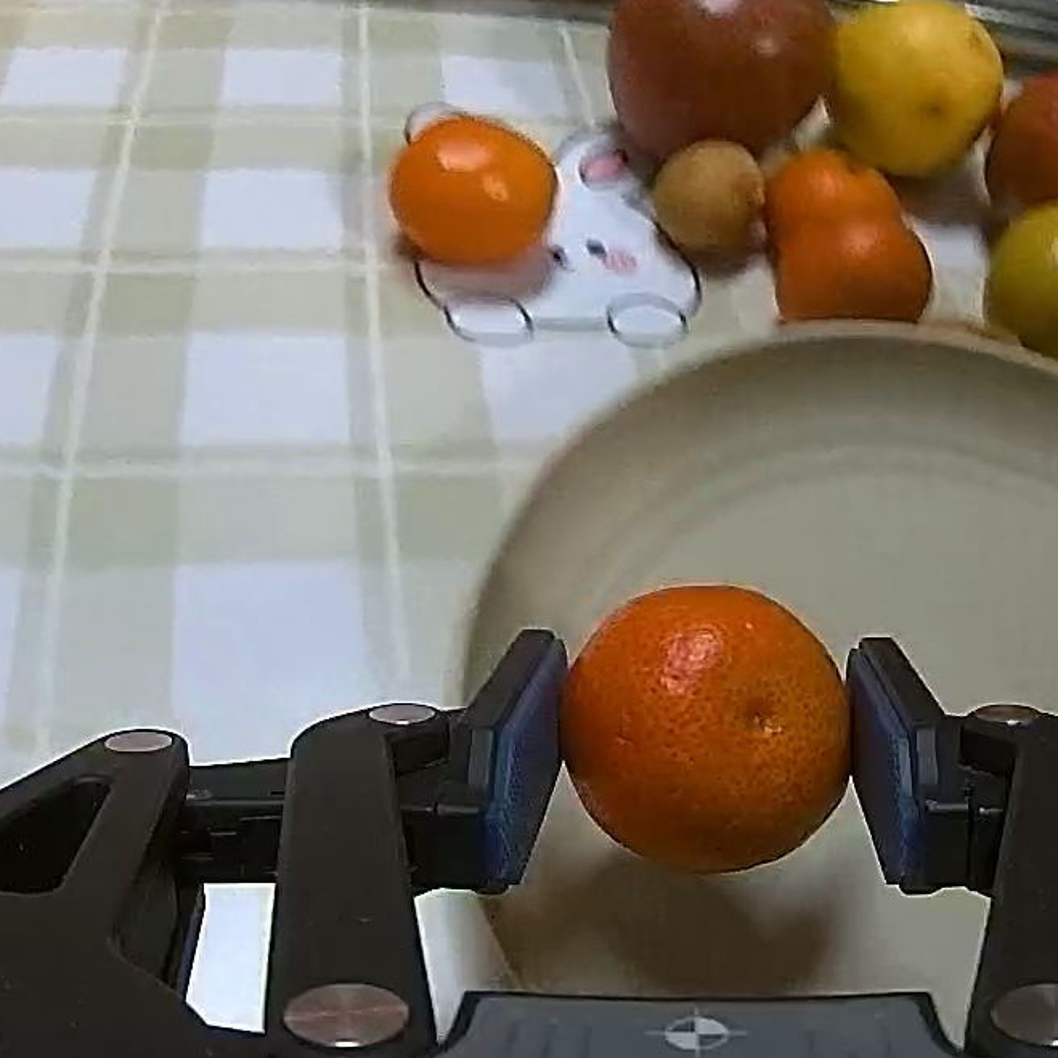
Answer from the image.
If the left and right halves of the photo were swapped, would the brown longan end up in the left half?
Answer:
yes
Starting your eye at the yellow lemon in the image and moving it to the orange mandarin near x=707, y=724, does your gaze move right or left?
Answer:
left
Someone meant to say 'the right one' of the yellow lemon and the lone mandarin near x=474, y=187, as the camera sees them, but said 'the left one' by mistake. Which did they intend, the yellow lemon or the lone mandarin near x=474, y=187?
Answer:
the yellow lemon
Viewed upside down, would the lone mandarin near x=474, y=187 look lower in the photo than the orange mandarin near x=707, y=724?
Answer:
yes
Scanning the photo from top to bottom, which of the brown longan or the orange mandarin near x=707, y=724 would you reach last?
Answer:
the orange mandarin
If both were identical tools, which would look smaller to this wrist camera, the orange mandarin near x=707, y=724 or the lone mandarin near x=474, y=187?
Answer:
the lone mandarin
